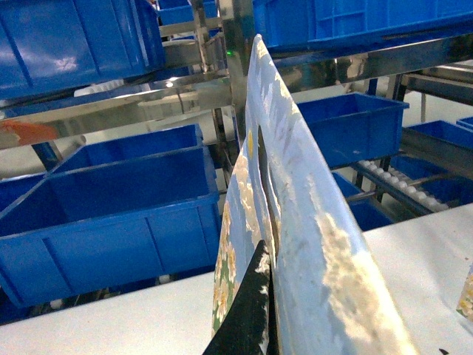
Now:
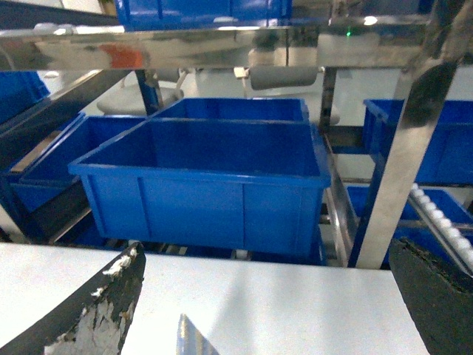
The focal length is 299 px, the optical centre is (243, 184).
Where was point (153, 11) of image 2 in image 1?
[22, 83]
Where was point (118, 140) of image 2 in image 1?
[17, 206]
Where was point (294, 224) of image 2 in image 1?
[201, 239]
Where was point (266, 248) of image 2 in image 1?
[184, 267]
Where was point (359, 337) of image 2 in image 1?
hidden
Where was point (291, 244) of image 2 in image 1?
[205, 257]
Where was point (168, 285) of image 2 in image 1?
[98, 329]
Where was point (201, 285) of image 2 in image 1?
[129, 318]
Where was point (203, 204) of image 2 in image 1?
[116, 245]
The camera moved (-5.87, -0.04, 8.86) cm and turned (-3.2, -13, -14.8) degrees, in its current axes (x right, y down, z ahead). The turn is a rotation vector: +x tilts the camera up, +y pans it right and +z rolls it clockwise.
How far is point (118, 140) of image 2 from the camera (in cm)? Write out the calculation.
Same point in image 1: (17, 206)
Lens distortion: small
Without the rotation = (17, 206) rotated by (3.2, 13, 14.8) degrees = (112, 145)
Disparity in x = 112 − 118 = -6 px, too small to triangulate
Estimated depth ≈ 66.3 cm
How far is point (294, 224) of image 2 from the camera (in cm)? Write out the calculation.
Same point in image 1: (201, 239)
Lens distortion: small
Without the rotation = (201, 239) rotated by (3.2, 13, 14.8) degrees = (258, 218)
Disparity in x = 258 − 294 = -36 px
Pixels from centre = 258 − 243 = 15 px
Depth = (focal length × move right − pixels from centre × move ahead) ÷ disparity = (299 × (-5.87) − 15 × 8.86) ÷ (-36) = (-1755.13 − 132.9) ÷ (-36) = -1888.03 ÷ (-36) = 52.4 cm
